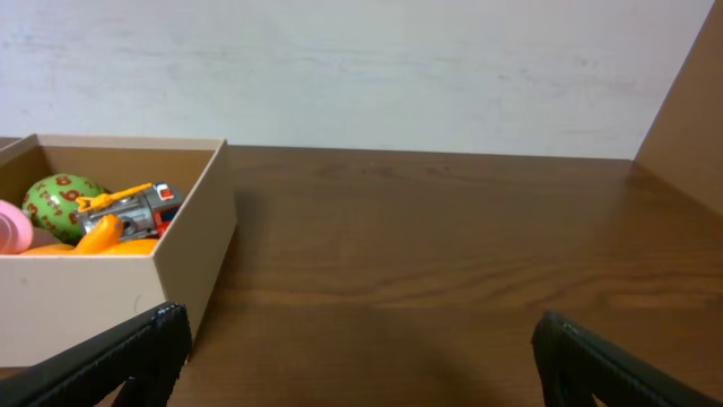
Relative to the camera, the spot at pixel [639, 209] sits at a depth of fifty centimetres.
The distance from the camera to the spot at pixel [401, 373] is twenty-seven centimetres.
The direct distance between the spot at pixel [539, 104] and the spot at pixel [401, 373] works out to fifty-two centimetres.
